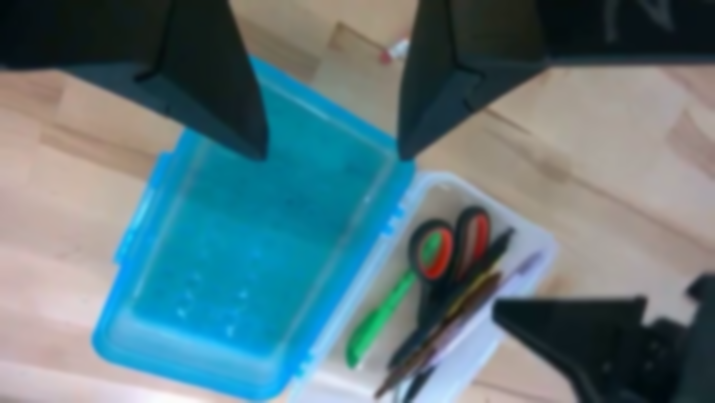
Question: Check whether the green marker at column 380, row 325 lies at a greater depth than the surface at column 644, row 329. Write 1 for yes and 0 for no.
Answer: 1

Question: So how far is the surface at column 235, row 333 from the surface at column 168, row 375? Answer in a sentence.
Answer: The vector from the surface at column 235, row 333 to the surface at column 168, row 375 has a length of 2.0in.

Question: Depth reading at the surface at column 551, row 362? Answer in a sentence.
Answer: Seen from the camera, the surface at column 551, row 362 lies at a depth of 8.1in.

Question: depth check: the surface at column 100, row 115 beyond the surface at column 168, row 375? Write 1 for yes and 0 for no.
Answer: 0

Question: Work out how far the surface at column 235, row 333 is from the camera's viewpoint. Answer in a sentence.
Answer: Measured from the camera, the surface at column 235, row 333 is 11.1in away.

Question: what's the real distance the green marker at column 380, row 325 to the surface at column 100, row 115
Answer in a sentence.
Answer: The vector from the green marker at column 380, row 325 to the surface at column 100, row 115 has a length of 9.6in.

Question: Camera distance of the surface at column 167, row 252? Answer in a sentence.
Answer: The depth of the surface at column 167, row 252 is 9.9in.

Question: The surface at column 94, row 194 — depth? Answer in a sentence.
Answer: Measured from the camera, the surface at column 94, row 194 is 9.2in away.

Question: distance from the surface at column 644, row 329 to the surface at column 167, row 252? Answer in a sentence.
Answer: The straight-line distance between the surface at column 644, row 329 and the surface at column 167, row 252 is 11.3in.

